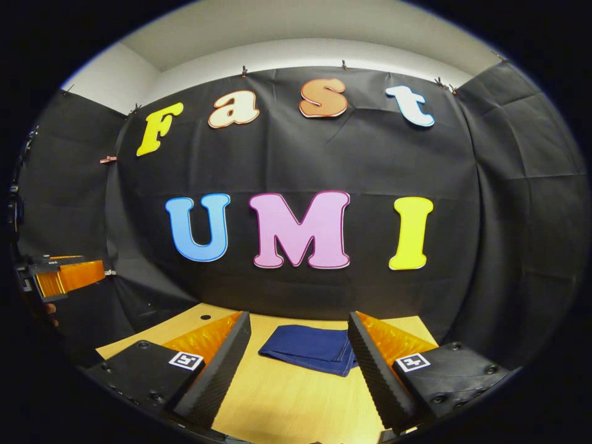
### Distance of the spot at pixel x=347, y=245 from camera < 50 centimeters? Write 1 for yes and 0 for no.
0

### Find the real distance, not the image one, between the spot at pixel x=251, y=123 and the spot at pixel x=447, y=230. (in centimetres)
96.7 centimeters

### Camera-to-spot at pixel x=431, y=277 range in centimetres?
67.4 centimeters

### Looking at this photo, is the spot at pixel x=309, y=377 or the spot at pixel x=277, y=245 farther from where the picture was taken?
the spot at pixel x=277, y=245

